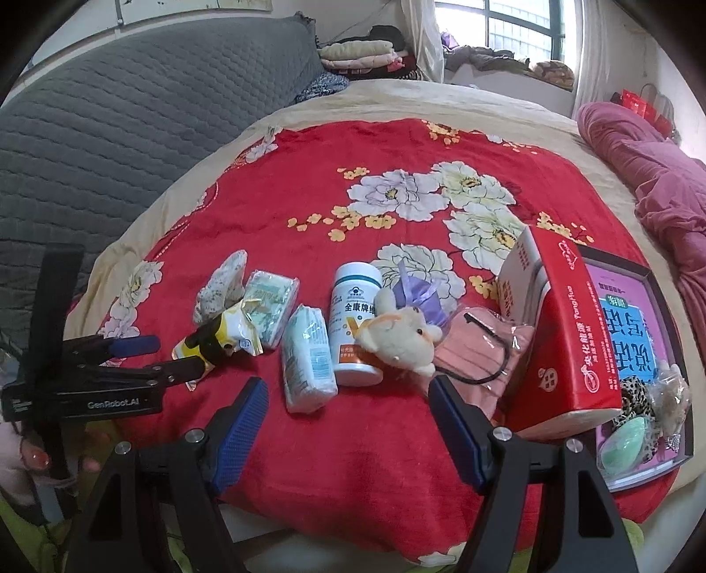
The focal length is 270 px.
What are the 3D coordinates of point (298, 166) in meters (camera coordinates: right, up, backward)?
(-0.105, 0.286, -0.489)

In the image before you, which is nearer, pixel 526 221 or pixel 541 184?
pixel 526 221

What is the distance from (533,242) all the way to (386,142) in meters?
0.46

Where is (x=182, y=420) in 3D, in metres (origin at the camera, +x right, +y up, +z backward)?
(-0.163, -0.110, -0.211)

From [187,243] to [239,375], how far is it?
0.28 m

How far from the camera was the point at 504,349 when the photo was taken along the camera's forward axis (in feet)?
0.60

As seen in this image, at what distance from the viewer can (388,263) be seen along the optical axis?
305 millimetres

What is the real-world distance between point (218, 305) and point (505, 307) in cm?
27.7

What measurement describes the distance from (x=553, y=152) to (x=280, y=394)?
2.759ft

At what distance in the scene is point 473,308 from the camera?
23.0cm

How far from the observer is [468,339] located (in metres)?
0.21

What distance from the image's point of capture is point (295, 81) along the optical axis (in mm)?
1023

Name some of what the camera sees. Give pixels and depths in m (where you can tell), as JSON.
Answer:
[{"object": "white bottle", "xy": [355, 322], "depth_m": 0.220}, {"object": "grey headboard", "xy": [110, 124]}, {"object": "red carton", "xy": [561, 326], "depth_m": 0.149}, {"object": "pink mask pouch", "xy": [481, 353], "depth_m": 0.195}, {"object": "tray", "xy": [638, 287]}, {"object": "pink quilt", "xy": [653, 176]}]

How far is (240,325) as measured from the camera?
22.5 centimetres

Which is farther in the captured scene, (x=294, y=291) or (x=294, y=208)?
(x=294, y=208)

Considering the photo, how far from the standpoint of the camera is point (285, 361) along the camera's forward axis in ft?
0.71

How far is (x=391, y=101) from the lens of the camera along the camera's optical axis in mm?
825

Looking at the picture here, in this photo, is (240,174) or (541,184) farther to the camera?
(240,174)
